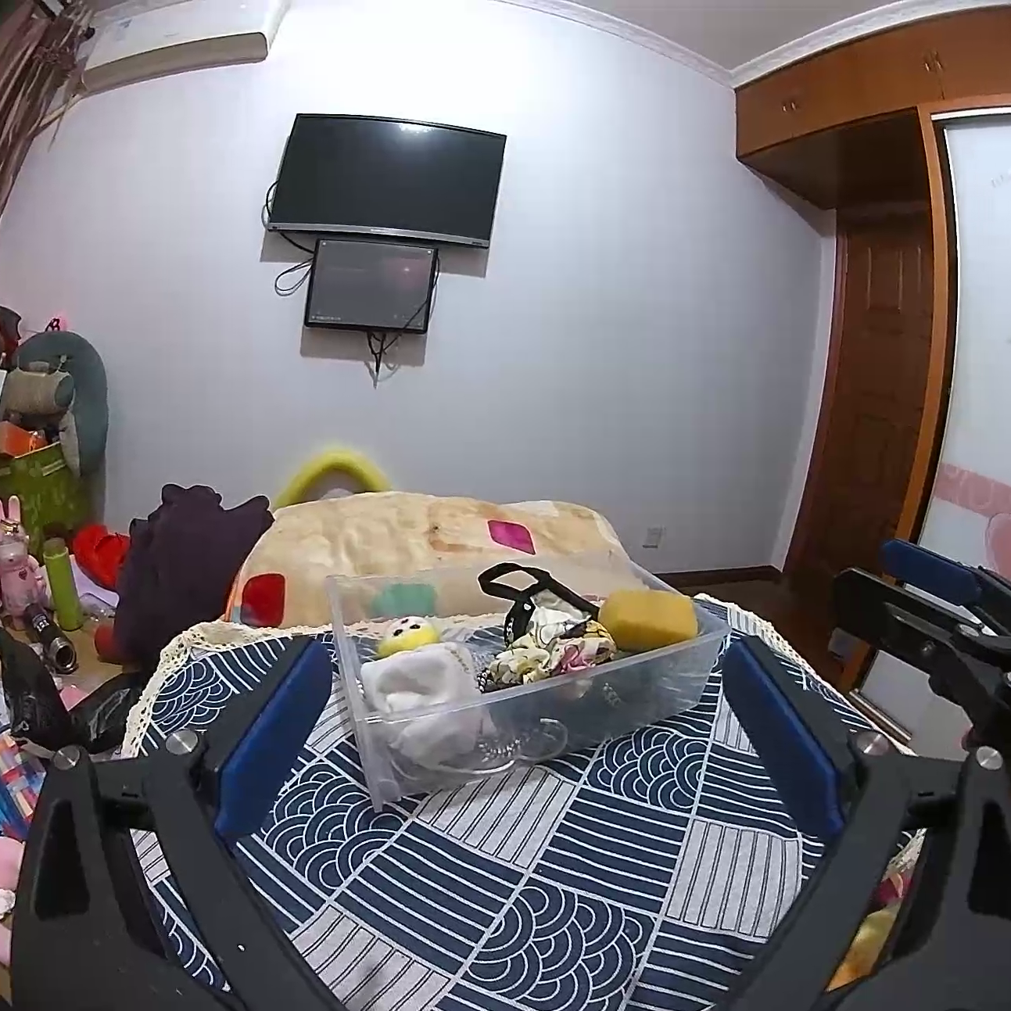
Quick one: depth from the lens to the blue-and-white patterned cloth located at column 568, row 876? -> Somewhere near 191 millimeters.
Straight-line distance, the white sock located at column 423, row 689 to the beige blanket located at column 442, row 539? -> approx 567 millimeters
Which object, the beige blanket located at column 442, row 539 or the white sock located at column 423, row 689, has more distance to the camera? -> The beige blanket is further away.
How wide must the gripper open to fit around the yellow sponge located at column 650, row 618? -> Looks like 40 millimeters.
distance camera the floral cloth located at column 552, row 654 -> Around 264 millimeters.
